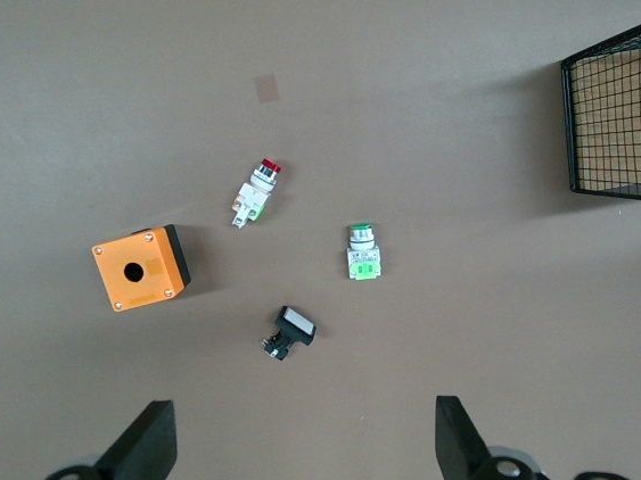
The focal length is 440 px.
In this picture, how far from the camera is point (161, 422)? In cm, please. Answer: Close to 13.9 centimeters.
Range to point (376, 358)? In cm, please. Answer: Point (376, 358) sits about 56.7 centimeters away.
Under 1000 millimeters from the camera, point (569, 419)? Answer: yes
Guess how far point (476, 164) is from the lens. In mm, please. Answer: The depth is 522 millimeters.
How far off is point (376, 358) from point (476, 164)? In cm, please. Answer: Estimated: 27.4 centimeters.
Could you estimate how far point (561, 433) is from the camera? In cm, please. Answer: Approximately 58.2 centimeters.
